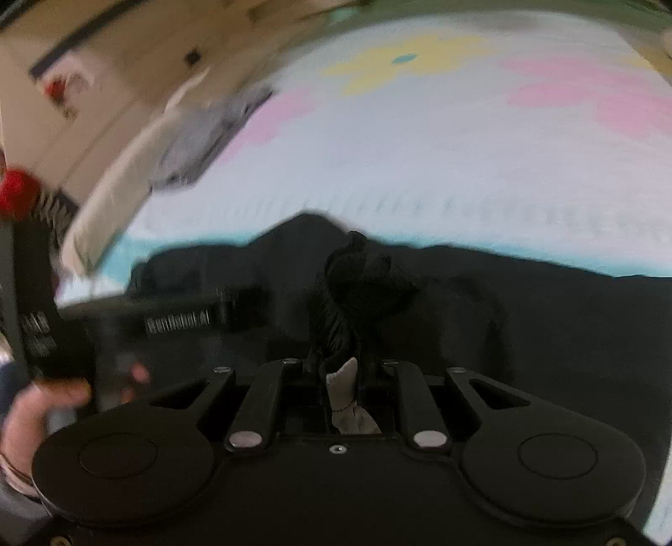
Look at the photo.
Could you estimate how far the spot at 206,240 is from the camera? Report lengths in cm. It's 41.4 centimeters away.
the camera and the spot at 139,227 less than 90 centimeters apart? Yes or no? yes
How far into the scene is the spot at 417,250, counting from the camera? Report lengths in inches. About 9.5 inches from the camera.
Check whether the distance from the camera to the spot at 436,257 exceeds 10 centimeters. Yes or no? yes
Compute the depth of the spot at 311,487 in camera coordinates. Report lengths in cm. It's 4.6 centimeters away.
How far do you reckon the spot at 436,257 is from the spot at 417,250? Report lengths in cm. I'd say 1.7 centimeters.
